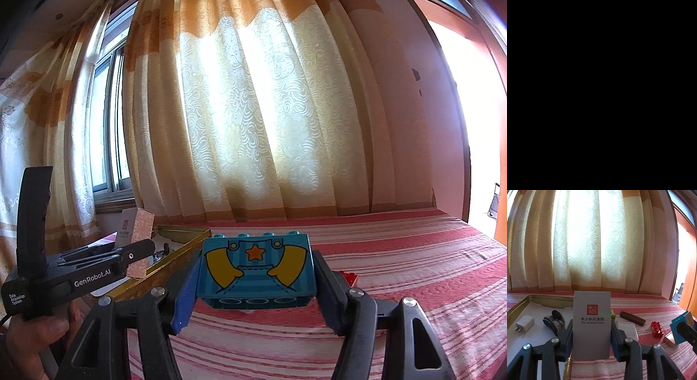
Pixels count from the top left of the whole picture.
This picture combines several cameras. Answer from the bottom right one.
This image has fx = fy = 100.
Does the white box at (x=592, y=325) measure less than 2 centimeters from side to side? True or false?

false

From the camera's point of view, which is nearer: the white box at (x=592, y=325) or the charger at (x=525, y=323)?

The white box.

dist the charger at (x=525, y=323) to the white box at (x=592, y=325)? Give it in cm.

approx 20.8 centimeters

